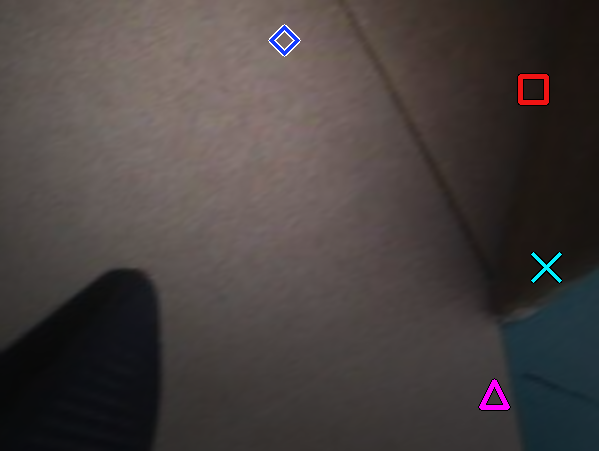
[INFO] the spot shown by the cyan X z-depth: 216 millimeters
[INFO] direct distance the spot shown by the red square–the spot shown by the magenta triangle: 77 millimeters
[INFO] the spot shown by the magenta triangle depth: 254 millimeters
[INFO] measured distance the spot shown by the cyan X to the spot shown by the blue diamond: 98 millimeters
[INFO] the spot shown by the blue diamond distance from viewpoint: 270 millimeters
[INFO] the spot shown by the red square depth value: 261 millimeters
